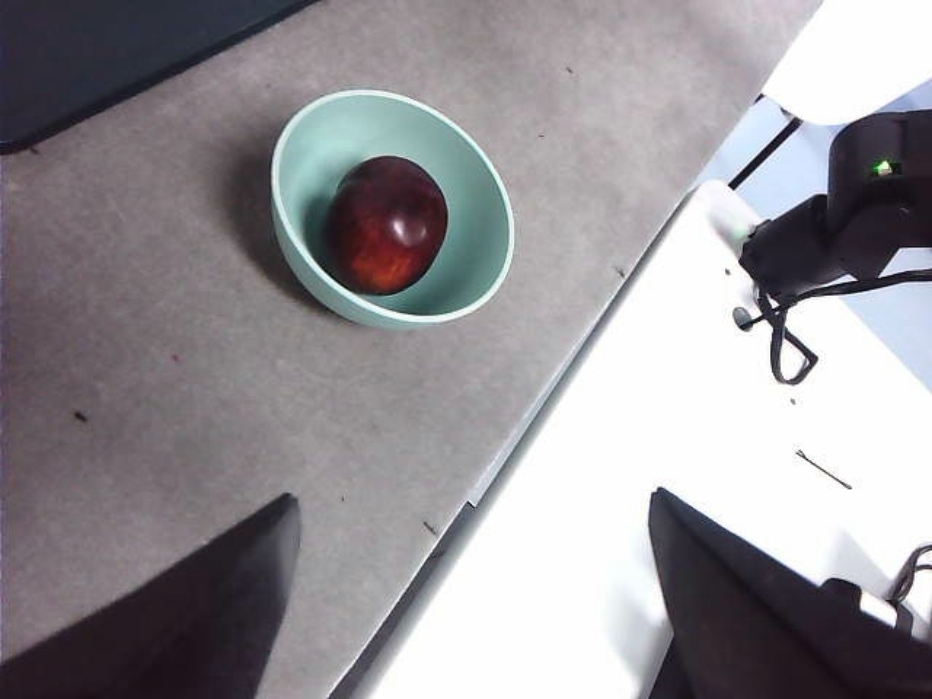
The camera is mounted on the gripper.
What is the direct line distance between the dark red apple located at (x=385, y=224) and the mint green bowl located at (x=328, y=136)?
About 6.1 centimeters, straight-line.

